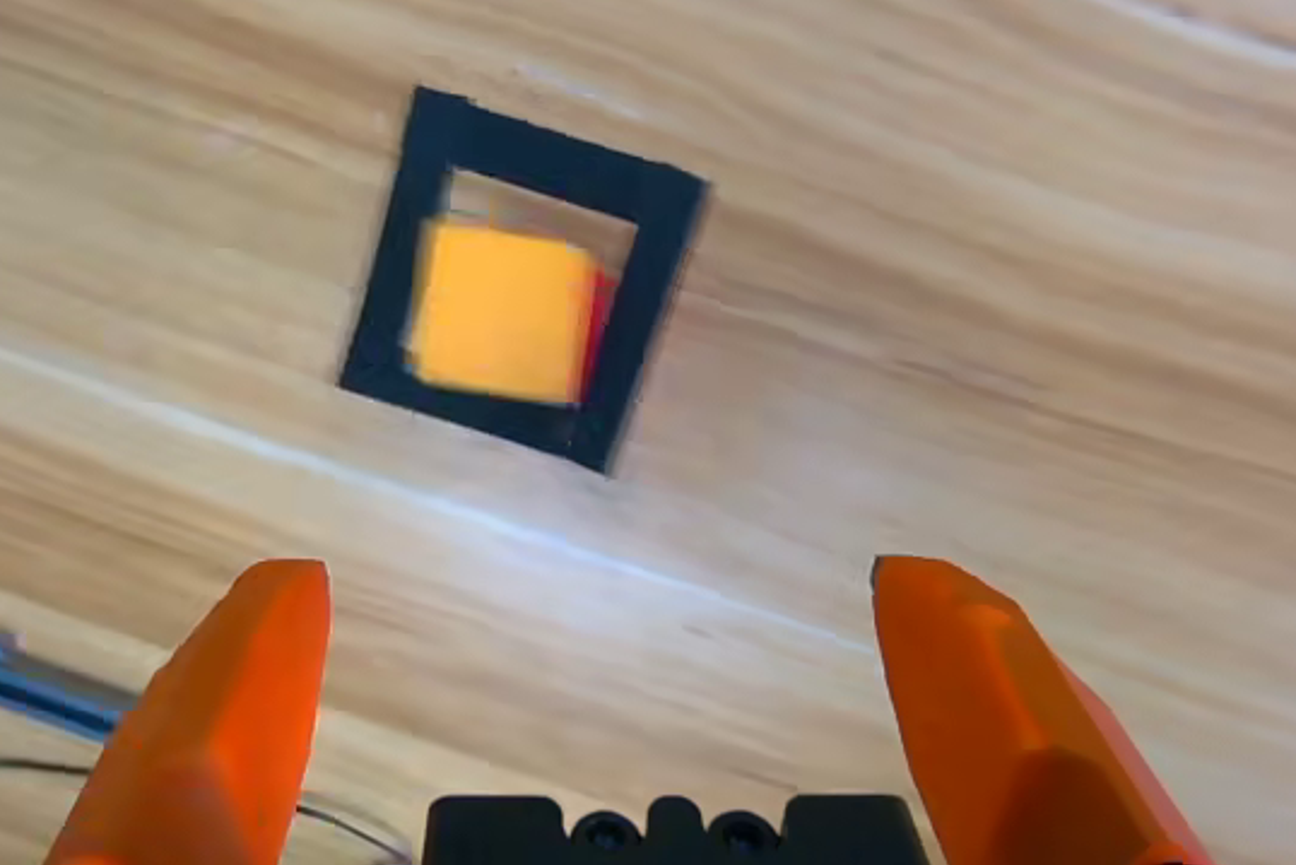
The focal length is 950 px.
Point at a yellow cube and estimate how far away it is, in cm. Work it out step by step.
Location: (504, 299)
Opposite edges: (417, 299), (588, 325)
Size in the image = √((588 − 417)² + (325 − 299)²) = 173 px
Actual size ≈ 4.5 cm
Distance = focal length × actual size / size in the image = 950 × 4.5 / 173 = 24.7 cm
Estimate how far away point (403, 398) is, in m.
0.331
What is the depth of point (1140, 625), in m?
0.326
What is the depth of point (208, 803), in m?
0.098
